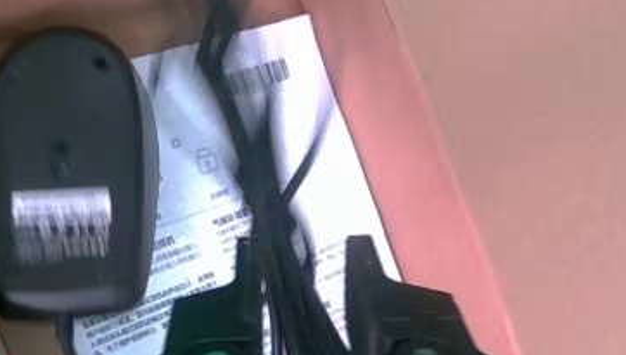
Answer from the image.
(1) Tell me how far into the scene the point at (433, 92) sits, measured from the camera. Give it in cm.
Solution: Its depth is about 32 cm.
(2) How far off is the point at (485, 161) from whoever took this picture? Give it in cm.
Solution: Depth: 32 cm.
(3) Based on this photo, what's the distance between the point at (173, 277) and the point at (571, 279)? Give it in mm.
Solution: That's roughly 172 mm.
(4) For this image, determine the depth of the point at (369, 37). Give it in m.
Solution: Its depth is about 0.33 m.
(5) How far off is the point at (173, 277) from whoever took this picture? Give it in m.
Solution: It's about 0.30 m away.
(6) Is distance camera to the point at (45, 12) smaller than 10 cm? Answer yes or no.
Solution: no
